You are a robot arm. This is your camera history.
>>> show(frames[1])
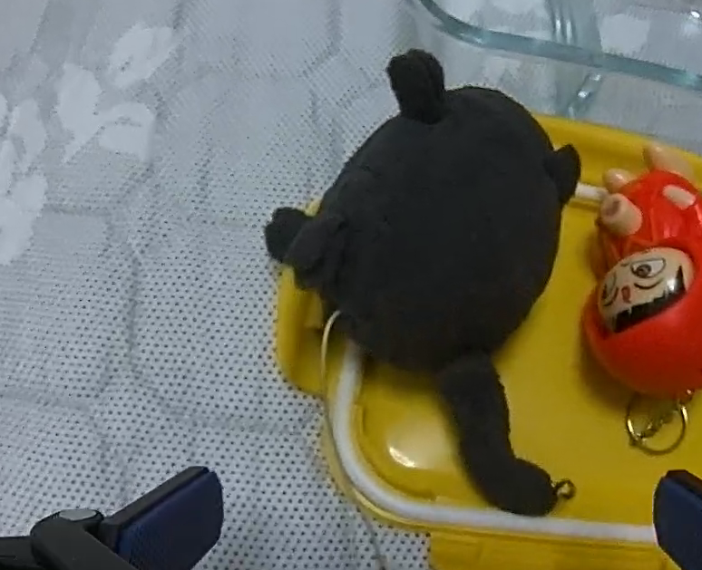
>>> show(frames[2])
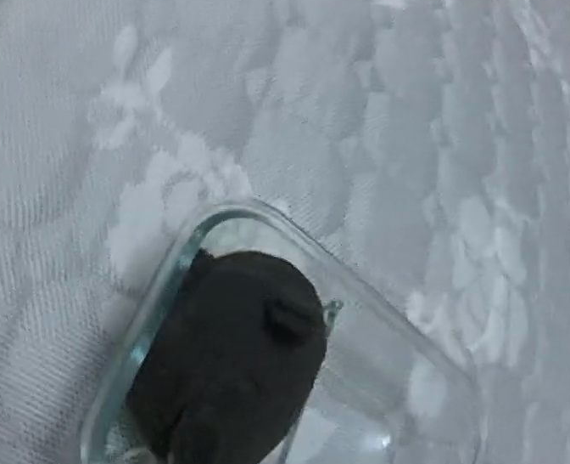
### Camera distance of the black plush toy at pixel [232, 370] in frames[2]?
207mm

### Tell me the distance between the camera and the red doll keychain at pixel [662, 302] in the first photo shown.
186mm

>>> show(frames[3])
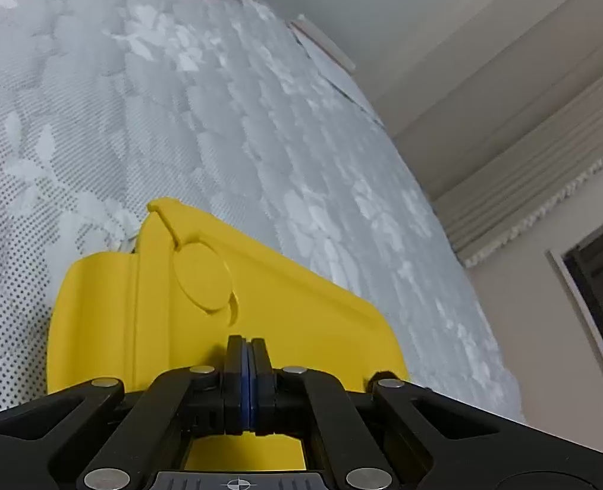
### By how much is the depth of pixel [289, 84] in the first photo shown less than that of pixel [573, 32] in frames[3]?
1098mm

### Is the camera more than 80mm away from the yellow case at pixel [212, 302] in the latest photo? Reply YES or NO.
YES

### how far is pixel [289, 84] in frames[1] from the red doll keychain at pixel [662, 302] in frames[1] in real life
176mm

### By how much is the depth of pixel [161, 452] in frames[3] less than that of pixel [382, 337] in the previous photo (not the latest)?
277mm

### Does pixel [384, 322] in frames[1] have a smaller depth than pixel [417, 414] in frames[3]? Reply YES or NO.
NO

